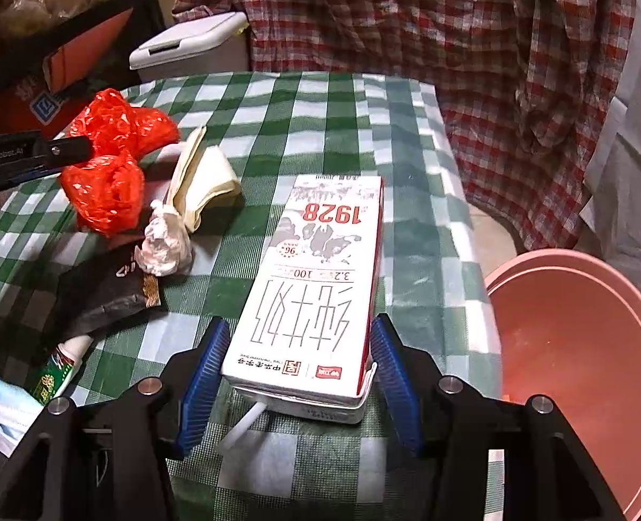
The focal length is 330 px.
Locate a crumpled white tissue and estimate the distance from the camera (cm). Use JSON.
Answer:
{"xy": [164, 244], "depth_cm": 17.0}

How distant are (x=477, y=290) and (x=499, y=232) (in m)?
0.515

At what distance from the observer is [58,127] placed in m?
0.412

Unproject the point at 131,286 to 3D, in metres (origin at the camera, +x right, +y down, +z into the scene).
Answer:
(-0.109, 0.016, 0.167)

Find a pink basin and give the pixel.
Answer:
(619, 364)

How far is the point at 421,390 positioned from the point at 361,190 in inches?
4.03

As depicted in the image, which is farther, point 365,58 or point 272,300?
point 365,58

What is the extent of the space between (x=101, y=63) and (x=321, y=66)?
51.5cm

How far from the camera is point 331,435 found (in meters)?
0.132

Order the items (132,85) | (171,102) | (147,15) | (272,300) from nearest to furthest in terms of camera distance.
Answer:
(272,300)
(171,102)
(147,15)
(132,85)

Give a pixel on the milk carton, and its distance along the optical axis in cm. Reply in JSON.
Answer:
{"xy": [316, 279], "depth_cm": 12.2}

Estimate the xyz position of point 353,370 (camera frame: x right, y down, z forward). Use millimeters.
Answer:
(11, 34, 98)

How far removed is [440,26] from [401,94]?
259mm

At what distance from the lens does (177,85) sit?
1.130 feet

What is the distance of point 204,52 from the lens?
17.64 inches

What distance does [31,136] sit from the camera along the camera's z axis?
0.327ft

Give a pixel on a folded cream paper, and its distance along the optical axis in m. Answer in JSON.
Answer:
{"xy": [201, 178], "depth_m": 0.195}

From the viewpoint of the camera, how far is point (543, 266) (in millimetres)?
228

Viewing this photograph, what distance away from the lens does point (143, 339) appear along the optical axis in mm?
163

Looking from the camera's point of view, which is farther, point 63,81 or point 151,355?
point 63,81

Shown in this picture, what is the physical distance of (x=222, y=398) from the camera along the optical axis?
0.476 ft
